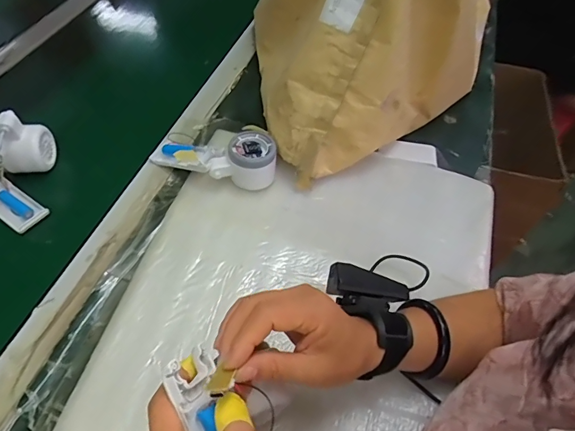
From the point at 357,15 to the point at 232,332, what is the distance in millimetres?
366

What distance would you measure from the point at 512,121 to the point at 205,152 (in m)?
1.095

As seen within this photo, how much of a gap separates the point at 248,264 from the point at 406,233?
0.198m

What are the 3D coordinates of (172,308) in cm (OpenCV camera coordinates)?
(-11.8, 9.6, 43.1)

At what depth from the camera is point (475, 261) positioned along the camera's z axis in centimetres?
50.1

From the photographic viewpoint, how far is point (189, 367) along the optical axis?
290 mm

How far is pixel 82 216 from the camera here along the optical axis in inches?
22.61

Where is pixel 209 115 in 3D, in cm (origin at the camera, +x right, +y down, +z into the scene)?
(-11.5, -14.7, 61.5)

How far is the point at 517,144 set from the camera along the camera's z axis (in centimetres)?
135.0

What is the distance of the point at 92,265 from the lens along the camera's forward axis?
46.1 centimetres

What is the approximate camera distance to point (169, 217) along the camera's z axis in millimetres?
493

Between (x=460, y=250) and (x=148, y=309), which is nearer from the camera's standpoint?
(x=148, y=309)

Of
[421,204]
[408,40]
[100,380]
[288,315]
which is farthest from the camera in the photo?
[421,204]

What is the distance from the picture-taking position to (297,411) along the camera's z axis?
1.230 ft

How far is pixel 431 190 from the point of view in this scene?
0.551 meters

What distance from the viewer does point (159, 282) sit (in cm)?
44.3

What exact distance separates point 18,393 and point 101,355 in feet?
0.245

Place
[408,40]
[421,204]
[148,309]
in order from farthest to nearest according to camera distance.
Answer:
1. [421,204]
2. [408,40]
3. [148,309]

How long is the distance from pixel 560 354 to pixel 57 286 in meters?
0.455

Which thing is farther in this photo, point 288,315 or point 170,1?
point 170,1

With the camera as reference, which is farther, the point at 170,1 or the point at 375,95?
the point at 170,1

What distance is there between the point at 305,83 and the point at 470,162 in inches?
10.93

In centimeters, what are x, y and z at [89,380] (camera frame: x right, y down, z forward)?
(-18.2, 15.2, 38.2)
